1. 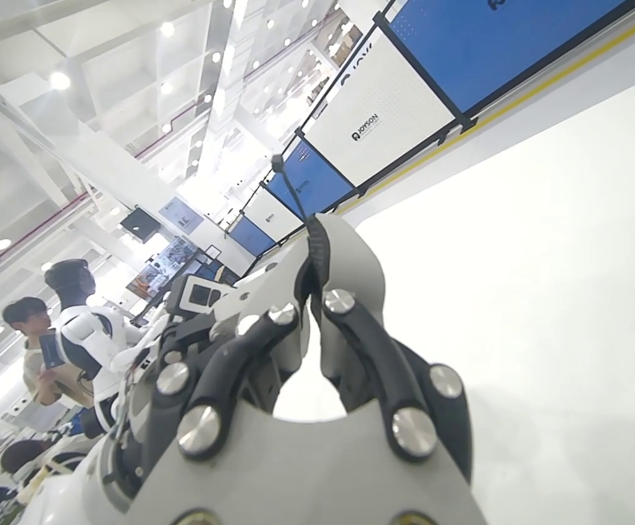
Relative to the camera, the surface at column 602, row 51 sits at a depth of 119.8cm.
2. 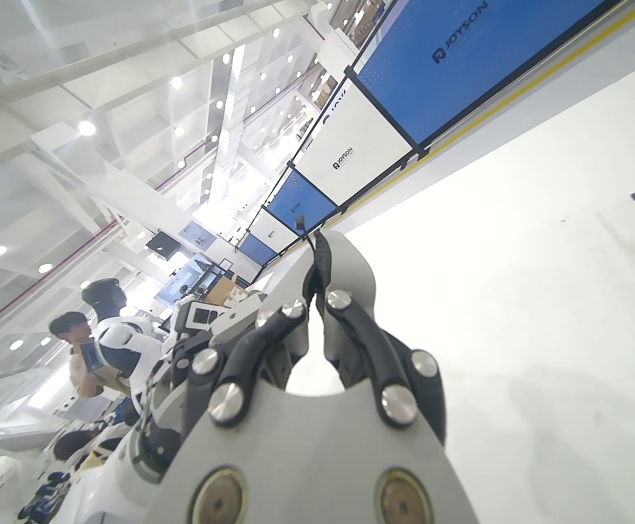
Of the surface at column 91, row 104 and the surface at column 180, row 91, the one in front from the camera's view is the surface at column 91, row 104.
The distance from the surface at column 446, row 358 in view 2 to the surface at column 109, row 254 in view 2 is 577.1cm.
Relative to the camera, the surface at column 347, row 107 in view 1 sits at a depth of 216.3cm.
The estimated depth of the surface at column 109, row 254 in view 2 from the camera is 410.7cm.
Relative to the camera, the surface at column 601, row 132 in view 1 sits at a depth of 29.0cm.
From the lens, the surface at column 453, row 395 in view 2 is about 21.4cm away.
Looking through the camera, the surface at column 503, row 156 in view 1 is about 40.7cm away.
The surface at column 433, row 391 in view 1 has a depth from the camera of 7.0cm.
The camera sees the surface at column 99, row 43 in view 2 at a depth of 253.8cm.
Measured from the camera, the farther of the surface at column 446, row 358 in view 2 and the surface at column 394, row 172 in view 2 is the surface at column 394, row 172 in view 2.
